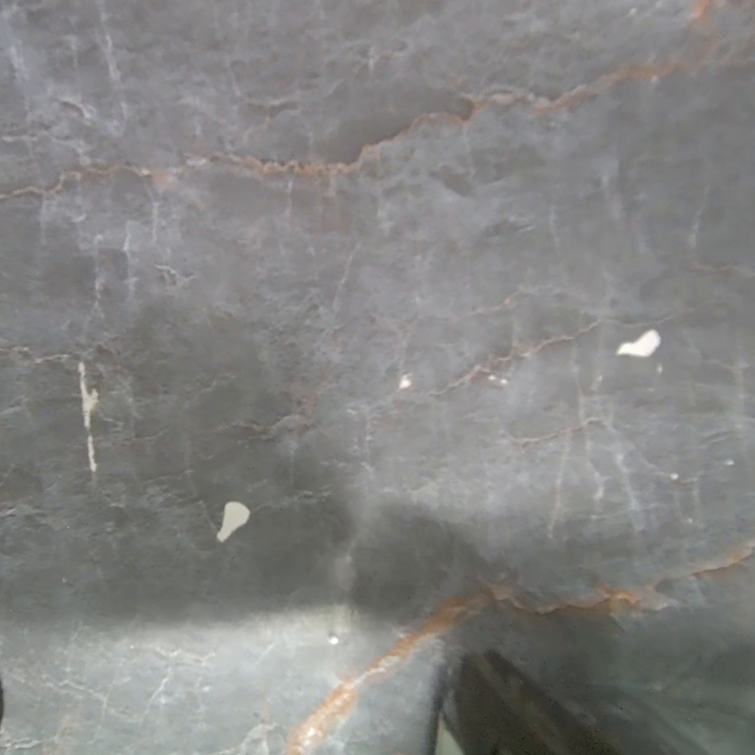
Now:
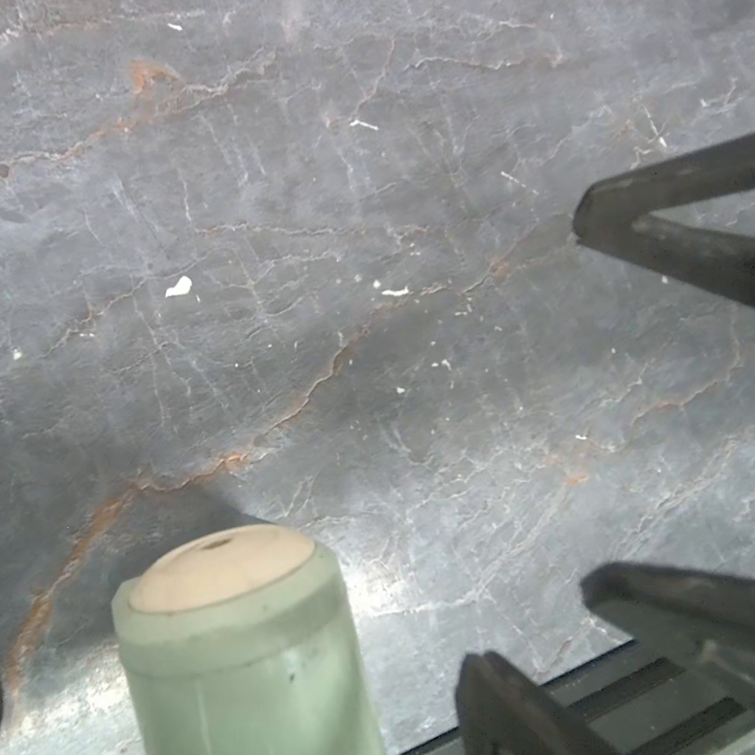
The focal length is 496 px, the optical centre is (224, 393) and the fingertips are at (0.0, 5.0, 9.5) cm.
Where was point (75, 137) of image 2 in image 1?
[578, 76]
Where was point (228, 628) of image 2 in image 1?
out of view
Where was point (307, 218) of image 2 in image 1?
out of view
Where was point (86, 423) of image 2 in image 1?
[459, 496]
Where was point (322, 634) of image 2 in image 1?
out of view
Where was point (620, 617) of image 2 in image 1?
out of view
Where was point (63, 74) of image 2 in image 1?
out of view
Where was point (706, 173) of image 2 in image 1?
out of view
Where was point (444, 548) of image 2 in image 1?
out of view
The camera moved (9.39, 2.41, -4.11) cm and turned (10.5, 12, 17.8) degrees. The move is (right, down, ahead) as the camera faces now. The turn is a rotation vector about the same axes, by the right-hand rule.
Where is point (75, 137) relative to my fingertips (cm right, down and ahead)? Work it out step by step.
Same point in image 1: (578, 76)
Lens distortion: small
Without the rotation = (578, 76) rotated by (-10.5, -12, -17.8) degrees = (339, 153)
Disparity in x = 339 − 75 = 264 px
Pixels from centre = 339 − 224 = 115 px
Depth = (focal length × move right − pixels from centre × move ahead) ÷ disparity = (496 × 9.39 − 115 × (-4.11)) ÷ 264 = (4657.44 − (-472.65)) ÷ 264 = 5130.09 ÷ 264 = 19.4 cm
Right of the camera ≈ -5.8 cm
Down from the camera ≈ -9.4 cm
Offset = (right, down, depth) − fingertips = (-5.8, -9.4, 19.4) − (0.0, 5.0, 9.5) = (-5.8, -14.4, 9.9) cm
Would closing now pinch that exact spot? no
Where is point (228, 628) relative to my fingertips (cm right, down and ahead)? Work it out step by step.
Same point in image 1: out of view, so can't triangulate
Depth by eye ≈ 9.8 cm
Right of the camera ≈ 0.1 cm
Down from the camera ≈ 4.4 cm
Offset = (right, down, depth) − fingertips = (0.1, 4.4, 9.8) − (0.0, 5.0, 9.5) = (0.1, -0.6, 0.3) cm
Would closing now pinch that exact spot? maybe
